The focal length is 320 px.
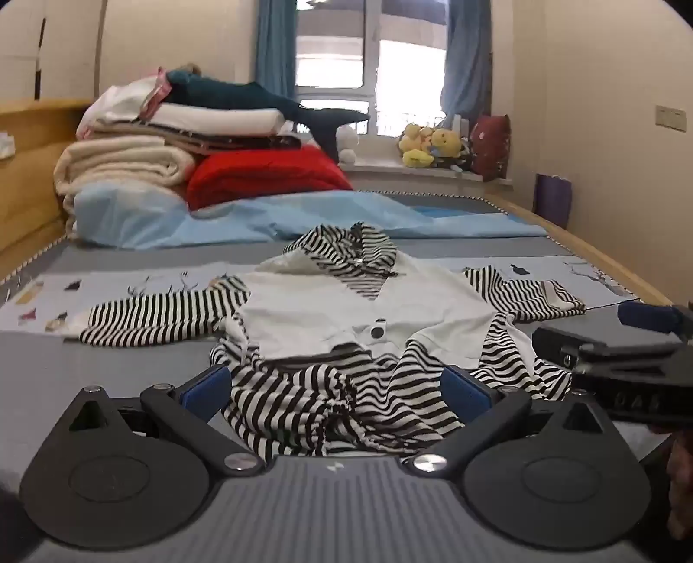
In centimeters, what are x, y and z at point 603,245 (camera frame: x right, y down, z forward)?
(121.7, -21.0, 110.8)

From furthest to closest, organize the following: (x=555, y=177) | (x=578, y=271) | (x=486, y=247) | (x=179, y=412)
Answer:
(x=555, y=177), (x=486, y=247), (x=578, y=271), (x=179, y=412)

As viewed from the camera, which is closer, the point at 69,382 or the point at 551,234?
the point at 69,382

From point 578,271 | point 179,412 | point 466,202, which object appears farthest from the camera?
point 466,202

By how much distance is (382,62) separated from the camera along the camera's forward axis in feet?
6.579

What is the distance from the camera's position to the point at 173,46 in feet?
4.056

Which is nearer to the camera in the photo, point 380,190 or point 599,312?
point 599,312

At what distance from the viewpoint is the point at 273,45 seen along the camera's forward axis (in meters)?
1.712

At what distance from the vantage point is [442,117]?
1.903 meters

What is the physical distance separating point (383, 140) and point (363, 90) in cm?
56.5

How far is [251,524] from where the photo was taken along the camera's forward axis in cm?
4.2

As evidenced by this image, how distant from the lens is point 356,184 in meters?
1.575

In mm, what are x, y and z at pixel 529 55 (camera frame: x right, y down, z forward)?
(1049, -1296, 1184)

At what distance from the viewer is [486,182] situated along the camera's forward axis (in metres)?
1.550

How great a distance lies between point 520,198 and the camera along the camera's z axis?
151.9 cm

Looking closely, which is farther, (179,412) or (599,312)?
(599,312)

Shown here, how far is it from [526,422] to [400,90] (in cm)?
258.3

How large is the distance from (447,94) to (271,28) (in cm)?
131.1

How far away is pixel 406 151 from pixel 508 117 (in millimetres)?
636

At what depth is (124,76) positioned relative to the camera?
47.84 inches

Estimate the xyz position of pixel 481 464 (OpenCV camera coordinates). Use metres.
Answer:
(0.030, 0.036, 0.056)

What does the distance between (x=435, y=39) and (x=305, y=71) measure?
1.068 metres

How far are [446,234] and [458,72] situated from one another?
62.39 inches
